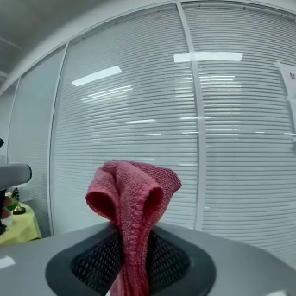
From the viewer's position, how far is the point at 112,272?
7.2cm

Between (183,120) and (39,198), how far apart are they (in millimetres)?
1463

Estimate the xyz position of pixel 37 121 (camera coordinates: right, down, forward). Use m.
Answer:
(-1.159, -0.298, 1.095)

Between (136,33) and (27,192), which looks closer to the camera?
(136,33)

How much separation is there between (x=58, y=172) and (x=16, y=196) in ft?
1.285

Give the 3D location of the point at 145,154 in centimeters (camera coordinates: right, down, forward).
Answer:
(-1.5, 4.1, 76.8)

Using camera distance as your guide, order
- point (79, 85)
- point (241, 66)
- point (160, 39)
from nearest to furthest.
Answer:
point (241, 66), point (160, 39), point (79, 85)

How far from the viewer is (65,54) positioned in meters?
1.074

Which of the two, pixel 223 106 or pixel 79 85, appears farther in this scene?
pixel 79 85

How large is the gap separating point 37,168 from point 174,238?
4.857 feet

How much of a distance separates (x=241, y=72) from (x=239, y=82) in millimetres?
73

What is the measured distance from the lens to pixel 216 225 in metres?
0.623

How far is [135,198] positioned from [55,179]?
1.199 meters

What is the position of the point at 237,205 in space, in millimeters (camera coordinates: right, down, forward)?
(492, 301, 609)

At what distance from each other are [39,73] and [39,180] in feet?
4.385

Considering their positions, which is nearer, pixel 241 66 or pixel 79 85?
pixel 241 66

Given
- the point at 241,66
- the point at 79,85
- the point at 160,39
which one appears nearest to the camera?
the point at 241,66

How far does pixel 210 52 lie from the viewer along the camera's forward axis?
71.7 centimetres

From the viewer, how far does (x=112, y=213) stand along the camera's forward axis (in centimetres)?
8.9

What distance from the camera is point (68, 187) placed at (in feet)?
2.968

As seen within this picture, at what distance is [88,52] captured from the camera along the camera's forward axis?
989 mm

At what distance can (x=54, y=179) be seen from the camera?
0.956m

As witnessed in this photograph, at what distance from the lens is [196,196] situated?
67.4cm
